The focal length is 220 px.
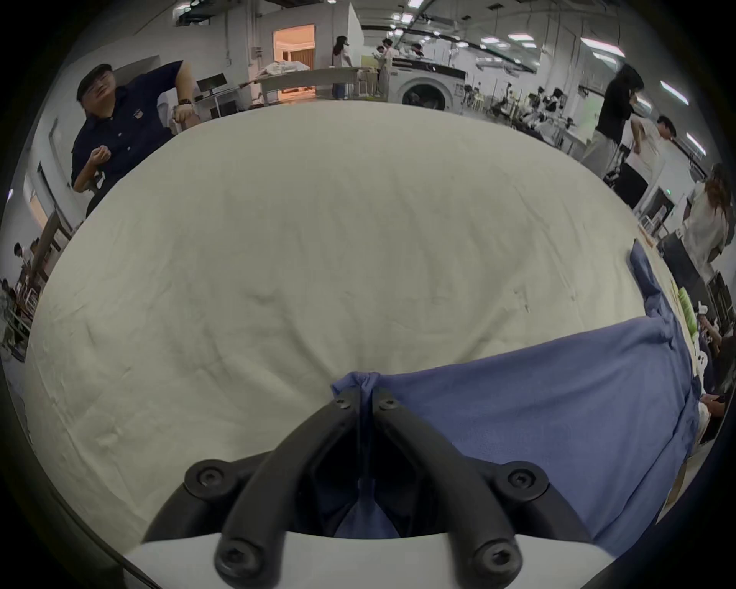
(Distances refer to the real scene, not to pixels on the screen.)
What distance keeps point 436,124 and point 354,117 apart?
0.18m

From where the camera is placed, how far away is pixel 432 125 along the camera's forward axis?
36.6 cm

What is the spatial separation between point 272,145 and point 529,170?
1.459 feet

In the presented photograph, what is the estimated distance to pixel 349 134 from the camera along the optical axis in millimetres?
281

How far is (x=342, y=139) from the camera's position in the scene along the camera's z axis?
0.869ft

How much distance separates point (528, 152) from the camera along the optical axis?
0.38 meters

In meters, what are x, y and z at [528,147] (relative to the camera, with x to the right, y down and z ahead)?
(0.465, -0.430, 0.420)

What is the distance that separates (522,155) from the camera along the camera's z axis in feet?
1.12

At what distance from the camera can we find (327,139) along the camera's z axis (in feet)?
0.87

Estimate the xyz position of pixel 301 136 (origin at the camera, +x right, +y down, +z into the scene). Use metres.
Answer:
(-0.107, -0.254, 0.277)

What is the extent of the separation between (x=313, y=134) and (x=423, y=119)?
11.85 inches

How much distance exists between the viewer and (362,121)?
1.110ft

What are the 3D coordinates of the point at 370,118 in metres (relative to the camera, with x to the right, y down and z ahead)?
(0.004, -0.369, 0.358)

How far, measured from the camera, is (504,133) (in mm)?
475

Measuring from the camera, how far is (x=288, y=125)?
328mm
